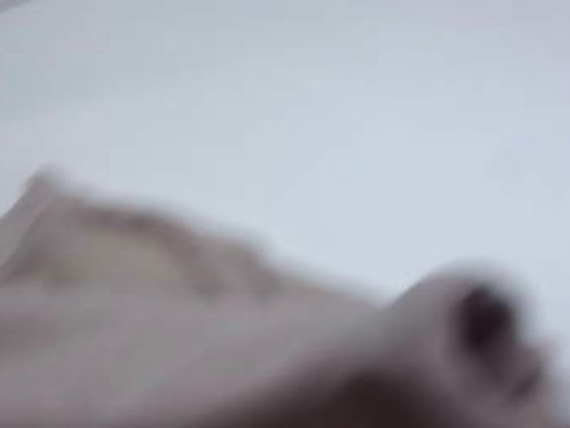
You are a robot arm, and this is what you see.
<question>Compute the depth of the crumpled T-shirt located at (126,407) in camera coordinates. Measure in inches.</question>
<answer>Maybe 9.6 inches.</answer>
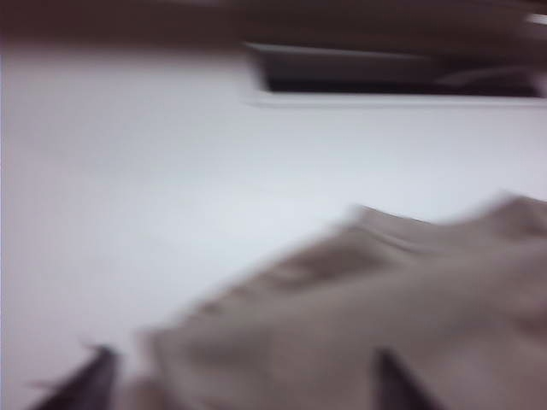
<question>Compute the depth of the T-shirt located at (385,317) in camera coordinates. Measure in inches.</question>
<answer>Maybe 9.7 inches.</answer>
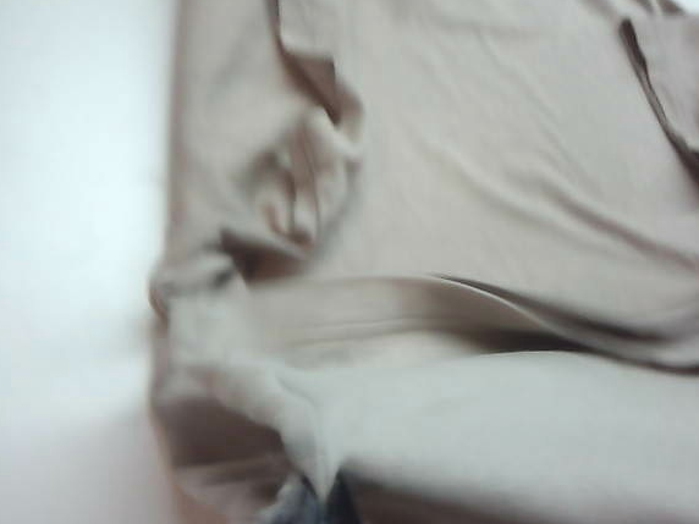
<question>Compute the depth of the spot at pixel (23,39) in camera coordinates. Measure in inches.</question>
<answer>Maybe 11.1 inches.</answer>
